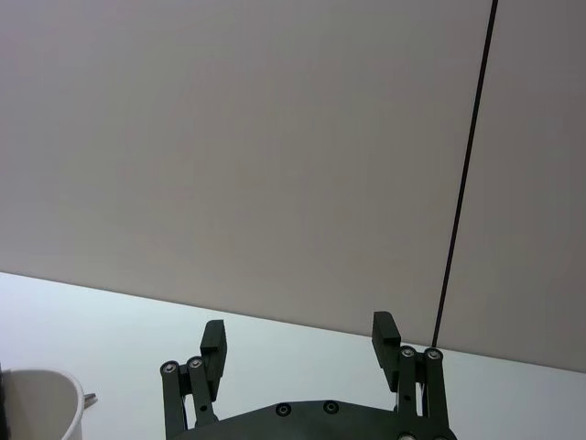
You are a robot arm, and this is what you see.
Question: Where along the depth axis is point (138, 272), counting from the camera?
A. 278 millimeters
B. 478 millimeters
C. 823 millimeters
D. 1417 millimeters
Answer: B.

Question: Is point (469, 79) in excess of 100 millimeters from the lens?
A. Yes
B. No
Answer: A.

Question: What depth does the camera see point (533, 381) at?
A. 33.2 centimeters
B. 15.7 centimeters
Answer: A.

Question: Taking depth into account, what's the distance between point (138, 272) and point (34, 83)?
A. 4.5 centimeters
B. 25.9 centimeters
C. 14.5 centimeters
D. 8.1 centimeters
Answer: B.

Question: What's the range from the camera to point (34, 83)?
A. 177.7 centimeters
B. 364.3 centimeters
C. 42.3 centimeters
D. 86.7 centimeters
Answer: C.

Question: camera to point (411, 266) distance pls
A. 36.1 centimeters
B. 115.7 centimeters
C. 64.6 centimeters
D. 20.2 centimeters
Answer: A.

